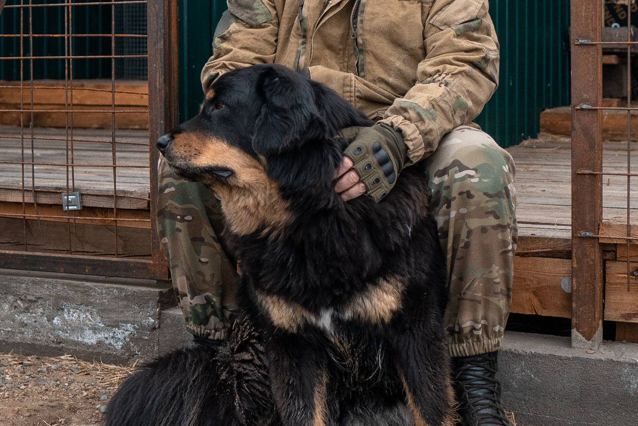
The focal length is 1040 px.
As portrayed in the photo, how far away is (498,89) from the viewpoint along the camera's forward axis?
5.89m

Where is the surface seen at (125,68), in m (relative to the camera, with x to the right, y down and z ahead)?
(-1.47, -1.09, 7.79)

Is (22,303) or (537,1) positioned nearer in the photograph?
(22,303)

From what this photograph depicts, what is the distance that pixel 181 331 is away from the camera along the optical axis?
3665 millimetres

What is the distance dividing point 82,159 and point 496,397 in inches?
111

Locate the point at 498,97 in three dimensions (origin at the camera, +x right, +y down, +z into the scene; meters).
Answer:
(1.00, -0.65, 5.84)

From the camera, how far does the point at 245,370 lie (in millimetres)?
3012

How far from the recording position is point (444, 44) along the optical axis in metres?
3.02

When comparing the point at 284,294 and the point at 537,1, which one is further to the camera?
the point at 537,1

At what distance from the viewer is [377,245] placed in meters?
2.66

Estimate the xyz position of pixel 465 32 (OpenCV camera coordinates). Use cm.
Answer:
(43, -53, 303)

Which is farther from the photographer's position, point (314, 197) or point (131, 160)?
point (131, 160)

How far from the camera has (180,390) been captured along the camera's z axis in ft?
9.59

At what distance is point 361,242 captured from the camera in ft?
8.65

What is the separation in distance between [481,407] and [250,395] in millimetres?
649

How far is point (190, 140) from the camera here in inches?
103

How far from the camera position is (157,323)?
370 centimetres

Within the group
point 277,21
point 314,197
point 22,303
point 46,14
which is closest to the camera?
point 314,197

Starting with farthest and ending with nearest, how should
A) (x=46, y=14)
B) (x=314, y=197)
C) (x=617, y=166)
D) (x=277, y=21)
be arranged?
(x=46, y=14) > (x=617, y=166) > (x=277, y=21) > (x=314, y=197)

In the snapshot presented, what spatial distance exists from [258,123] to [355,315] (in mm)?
552

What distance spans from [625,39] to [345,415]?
15.1ft

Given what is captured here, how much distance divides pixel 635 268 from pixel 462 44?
2.86 ft

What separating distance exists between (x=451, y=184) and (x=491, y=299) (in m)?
0.34
